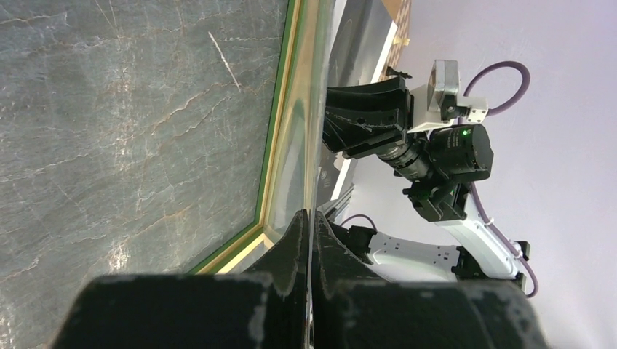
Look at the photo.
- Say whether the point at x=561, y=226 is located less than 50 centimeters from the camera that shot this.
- no
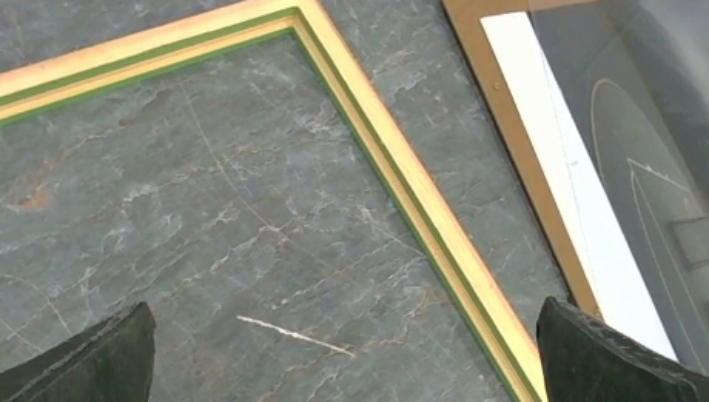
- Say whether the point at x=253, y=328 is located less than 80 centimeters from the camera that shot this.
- yes
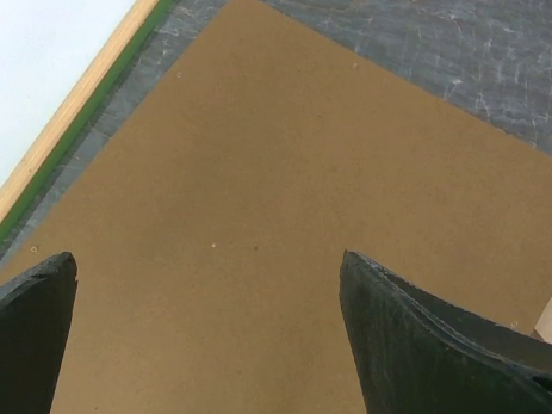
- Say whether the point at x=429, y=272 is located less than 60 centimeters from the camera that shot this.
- yes
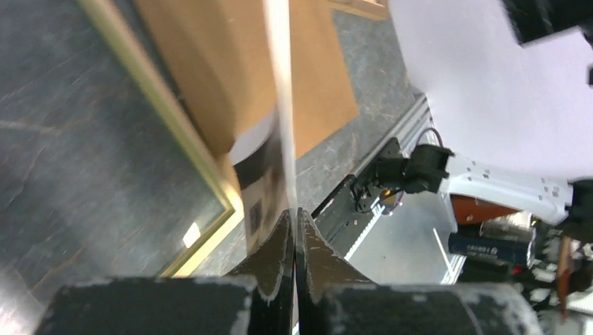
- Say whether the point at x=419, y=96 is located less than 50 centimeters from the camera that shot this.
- no
